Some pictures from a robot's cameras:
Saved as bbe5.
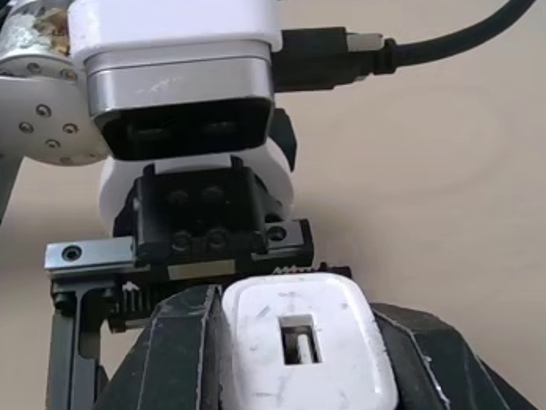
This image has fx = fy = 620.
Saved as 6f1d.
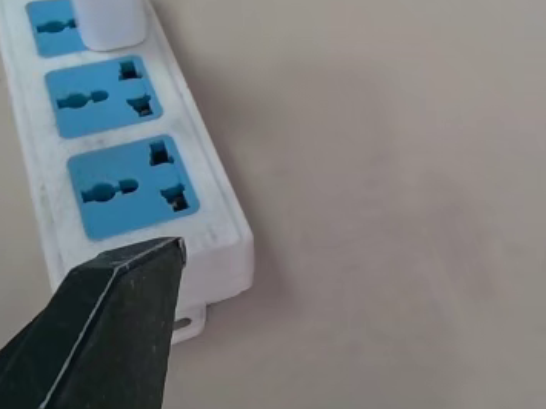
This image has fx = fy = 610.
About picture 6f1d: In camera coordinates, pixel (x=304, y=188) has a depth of 23.5 cm.
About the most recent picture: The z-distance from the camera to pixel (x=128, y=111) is 21.8 cm.
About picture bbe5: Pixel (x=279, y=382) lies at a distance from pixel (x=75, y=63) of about 9.5 cm.
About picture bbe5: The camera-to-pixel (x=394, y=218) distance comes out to 29.5 cm.
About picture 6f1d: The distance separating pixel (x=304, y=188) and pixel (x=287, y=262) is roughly 3.4 cm.
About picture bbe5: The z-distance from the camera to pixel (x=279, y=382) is 7.7 cm.
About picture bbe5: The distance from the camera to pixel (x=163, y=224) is 17.3 cm.
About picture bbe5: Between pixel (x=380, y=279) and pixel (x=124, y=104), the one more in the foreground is pixel (x=124, y=104).
